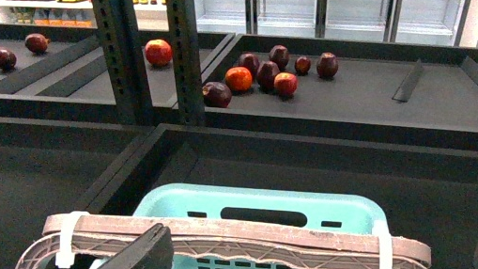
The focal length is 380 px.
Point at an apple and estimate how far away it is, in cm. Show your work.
Location: (285, 83)
Opposite edges: (285, 72), (285, 97)
Size in pixels = 97 - 72 = 25 px
Physical size ≈ 7.8 cm
Depth = focal length × physical size / size in pixels = 380 × 7.8 / 25 = 118.6 cm
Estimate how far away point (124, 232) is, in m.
0.283
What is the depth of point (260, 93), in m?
1.235
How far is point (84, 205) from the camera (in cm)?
63.3
